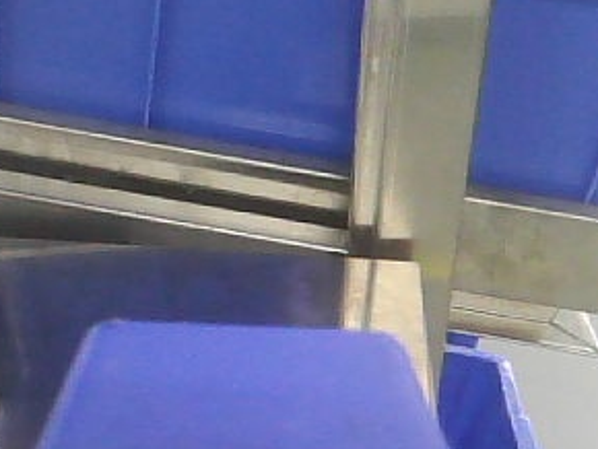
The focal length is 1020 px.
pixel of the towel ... Not in frame
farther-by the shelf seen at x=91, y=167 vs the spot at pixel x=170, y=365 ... 54.3 centimeters
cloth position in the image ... Cloth not found
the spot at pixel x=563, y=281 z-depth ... 67.8 centimeters
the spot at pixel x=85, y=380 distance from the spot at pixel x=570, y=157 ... 60.7 centimeters
